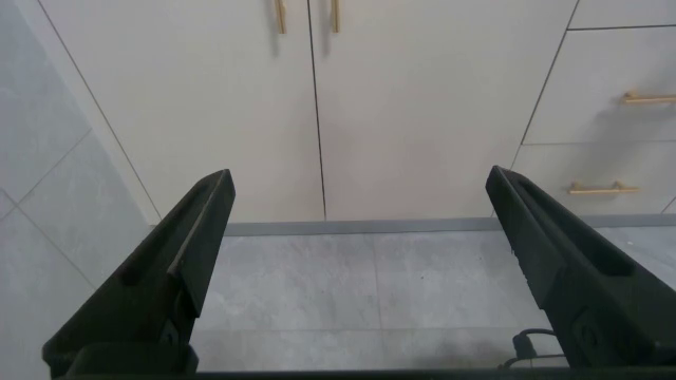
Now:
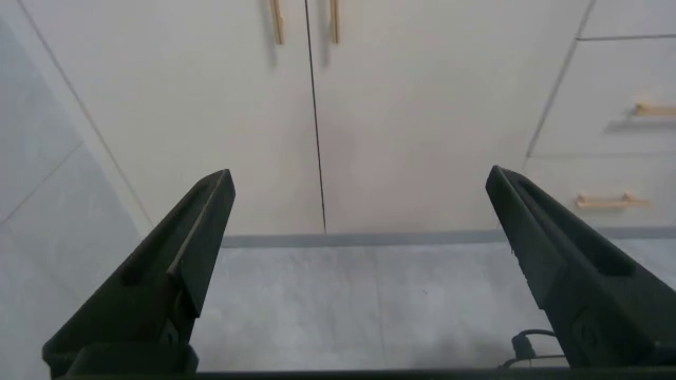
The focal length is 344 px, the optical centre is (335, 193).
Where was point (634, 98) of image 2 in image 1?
[622, 86]
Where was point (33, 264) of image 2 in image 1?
[46, 245]
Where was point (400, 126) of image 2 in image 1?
[398, 114]
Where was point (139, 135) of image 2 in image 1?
[146, 124]
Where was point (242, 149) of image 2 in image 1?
[245, 137]
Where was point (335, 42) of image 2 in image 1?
[335, 33]
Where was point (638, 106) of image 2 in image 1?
[627, 95]
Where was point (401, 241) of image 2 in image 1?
[400, 229]
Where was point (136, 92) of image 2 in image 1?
[143, 81]
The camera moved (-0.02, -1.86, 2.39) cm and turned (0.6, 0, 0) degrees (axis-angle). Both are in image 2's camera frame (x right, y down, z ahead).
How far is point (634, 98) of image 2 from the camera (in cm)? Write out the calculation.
Same point in image 1: (622, 86)
Lens distortion: too large to triangulate
Depth by eye ≈ 59.4 cm
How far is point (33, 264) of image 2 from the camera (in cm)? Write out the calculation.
Same point in image 1: (46, 245)
Lens distortion: small
Without the rotation = (46, 245) rotated by (-0.6, 0, 0) degrees = (46, 249)
Disparity in y = 249 - 264 = -15 px
Pixels from centre = 249 - 193 = 56 px
Depth = (focal length · move down - pixels from centre · move ahead) / disparity = (344 · (-1.86) - 56 · 2.39) / (-15) = (-639.84 - 133.84) / (-15) = -773.68 / (-15) = 51.6 cm
